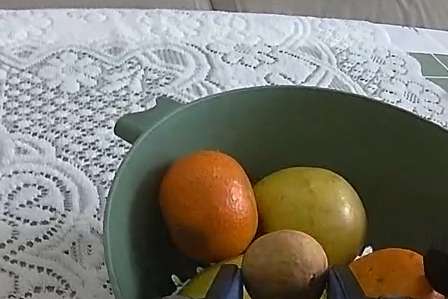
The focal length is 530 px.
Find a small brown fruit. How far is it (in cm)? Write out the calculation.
Pixel: (286, 265)
Endpoints: (242, 271), (326, 271)
Size in the image = 326 - 242 = 84 px
Physical size ≈ 2.4 cm
Distance = focal length * physical size / size in the image = 530 * 2.4 / 84 = 15.1 cm
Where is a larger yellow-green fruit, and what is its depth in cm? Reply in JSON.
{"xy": [313, 202], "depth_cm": 23.4}
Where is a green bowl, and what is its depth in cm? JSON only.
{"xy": [427, 188], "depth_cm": 27.5}
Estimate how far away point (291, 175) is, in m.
0.245
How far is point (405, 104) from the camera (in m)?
0.454
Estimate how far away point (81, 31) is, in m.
0.422
